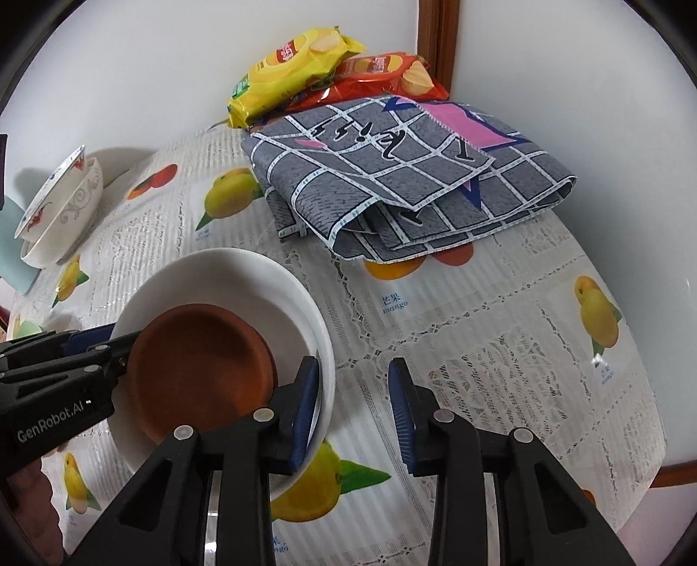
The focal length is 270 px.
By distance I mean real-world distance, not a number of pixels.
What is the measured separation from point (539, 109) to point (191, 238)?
18.33 inches

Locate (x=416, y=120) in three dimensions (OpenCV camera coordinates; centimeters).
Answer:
(5.9, -16.6, 20.8)

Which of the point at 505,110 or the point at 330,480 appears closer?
the point at 330,480

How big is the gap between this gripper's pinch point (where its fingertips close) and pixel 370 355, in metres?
0.026

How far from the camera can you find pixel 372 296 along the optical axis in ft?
0.560

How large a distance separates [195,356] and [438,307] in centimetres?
14.3

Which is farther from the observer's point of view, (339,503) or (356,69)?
(356,69)

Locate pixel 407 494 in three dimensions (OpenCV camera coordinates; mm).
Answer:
(29, 107, 115)

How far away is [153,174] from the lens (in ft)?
0.888

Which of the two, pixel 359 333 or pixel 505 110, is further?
pixel 505 110

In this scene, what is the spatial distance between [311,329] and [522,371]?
130 millimetres

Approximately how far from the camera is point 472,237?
0.180 meters

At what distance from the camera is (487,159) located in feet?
0.629

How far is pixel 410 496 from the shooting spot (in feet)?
0.374

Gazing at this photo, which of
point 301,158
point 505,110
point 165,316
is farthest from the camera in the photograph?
point 505,110

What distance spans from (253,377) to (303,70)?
1.023ft

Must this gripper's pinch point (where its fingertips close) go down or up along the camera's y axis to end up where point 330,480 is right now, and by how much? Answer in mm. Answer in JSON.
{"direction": "down", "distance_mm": 63}

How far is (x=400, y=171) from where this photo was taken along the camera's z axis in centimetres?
18.2

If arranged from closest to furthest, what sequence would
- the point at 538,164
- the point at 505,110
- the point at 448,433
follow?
the point at 448,433 < the point at 538,164 < the point at 505,110

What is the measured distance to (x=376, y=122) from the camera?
8.04 inches

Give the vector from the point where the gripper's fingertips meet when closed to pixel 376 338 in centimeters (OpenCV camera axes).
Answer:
(1.2, -1.2, 2.9)

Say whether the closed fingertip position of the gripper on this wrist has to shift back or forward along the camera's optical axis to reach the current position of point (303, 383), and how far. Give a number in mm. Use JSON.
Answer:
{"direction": "back", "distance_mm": 37}

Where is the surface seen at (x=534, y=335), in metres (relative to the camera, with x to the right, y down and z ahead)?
(0.121, 0.026, 0.149)

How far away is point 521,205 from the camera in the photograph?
0.177 m

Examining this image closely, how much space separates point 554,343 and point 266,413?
0.585 ft

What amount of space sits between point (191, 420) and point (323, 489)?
0.256 ft

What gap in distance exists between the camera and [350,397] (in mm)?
143
